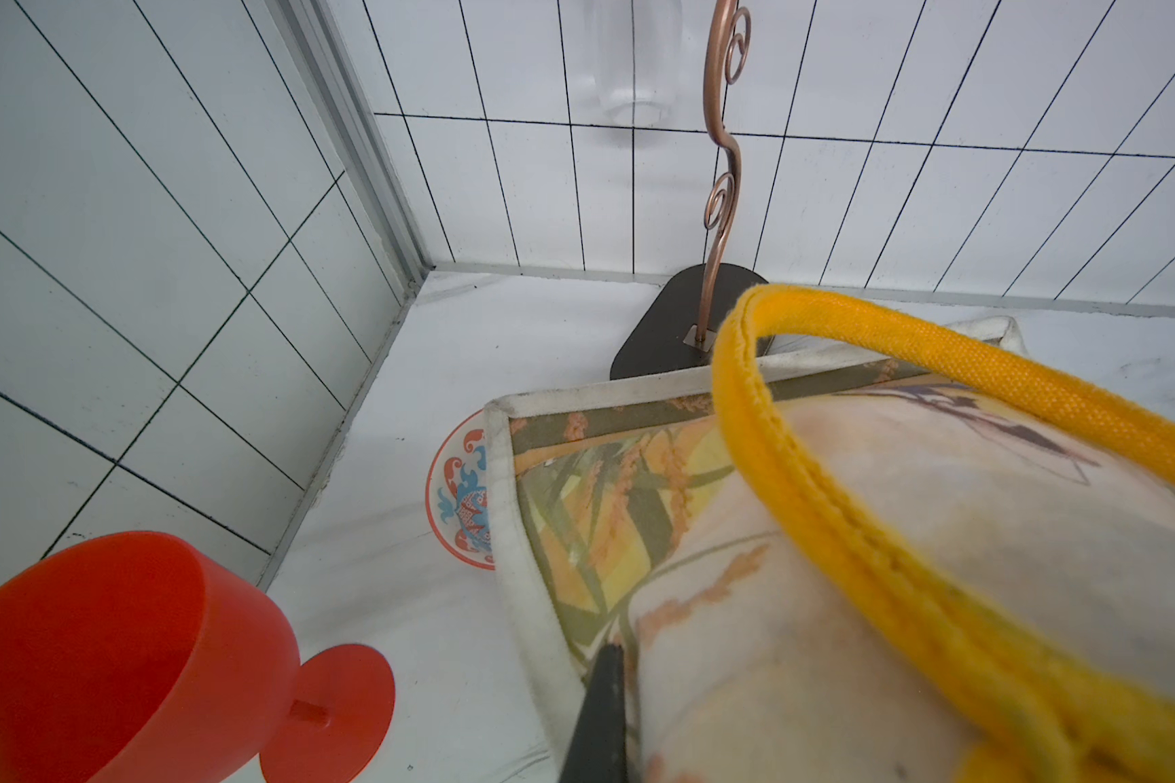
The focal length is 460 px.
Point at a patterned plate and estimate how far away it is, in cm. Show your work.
Pixel: (461, 506)
Edges: (453, 431), (461, 560)
Span in the image = √((461 - 453)² + (560 - 431)²) = 129 px
Actual span ≈ 8.4 cm
Distance = focal length · actual span / span in the image = 460 · 8.4 / 129 = 30.0 cm
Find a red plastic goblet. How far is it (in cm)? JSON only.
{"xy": [101, 667], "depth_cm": 18.1}
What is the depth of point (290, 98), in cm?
35.7
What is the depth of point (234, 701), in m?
0.16
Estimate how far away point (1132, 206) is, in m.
0.42
